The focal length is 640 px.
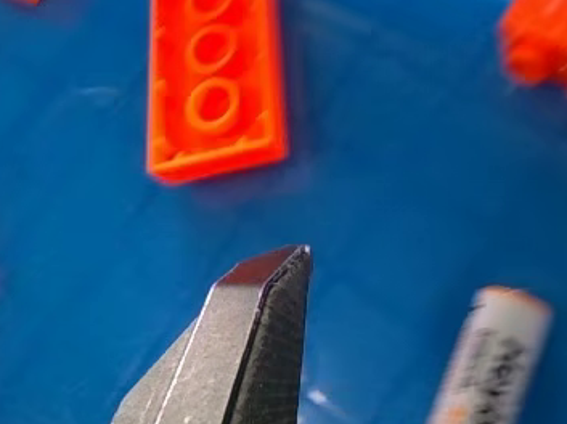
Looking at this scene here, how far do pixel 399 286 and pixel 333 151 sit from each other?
0.039 metres

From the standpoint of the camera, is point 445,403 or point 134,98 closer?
point 445,403

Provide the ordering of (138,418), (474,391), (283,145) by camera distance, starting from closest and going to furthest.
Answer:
(138,418)
(474,391)
(283,145)

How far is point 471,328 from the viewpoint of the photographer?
0.123 m

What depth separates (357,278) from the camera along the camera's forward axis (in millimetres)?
146

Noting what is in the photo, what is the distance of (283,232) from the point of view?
158 mm

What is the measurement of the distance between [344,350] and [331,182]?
4.2 cm

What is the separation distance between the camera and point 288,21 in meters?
0.178

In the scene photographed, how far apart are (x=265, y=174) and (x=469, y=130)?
0.053 m

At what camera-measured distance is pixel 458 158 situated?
0.147m

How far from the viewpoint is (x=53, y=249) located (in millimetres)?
189

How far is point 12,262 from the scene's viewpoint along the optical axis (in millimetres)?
194

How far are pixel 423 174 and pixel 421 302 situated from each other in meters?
0.031

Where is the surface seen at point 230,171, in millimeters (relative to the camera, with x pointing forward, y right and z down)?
(169, -13, -11)

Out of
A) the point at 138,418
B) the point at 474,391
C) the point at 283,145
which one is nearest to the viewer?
the point at 138,418

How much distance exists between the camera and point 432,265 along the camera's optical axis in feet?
0.461

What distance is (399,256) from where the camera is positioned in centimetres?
14.4

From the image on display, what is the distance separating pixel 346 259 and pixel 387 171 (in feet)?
0.079

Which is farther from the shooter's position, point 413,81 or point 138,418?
point 413,81

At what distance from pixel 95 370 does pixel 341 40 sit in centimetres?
10.8

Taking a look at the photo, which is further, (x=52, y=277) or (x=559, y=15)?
(x=52, y=277)

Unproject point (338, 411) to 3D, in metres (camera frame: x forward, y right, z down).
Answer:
(0.138, 0.012, 0.044)

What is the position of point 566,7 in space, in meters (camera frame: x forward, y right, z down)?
(0.128, 0.060, -0.044)
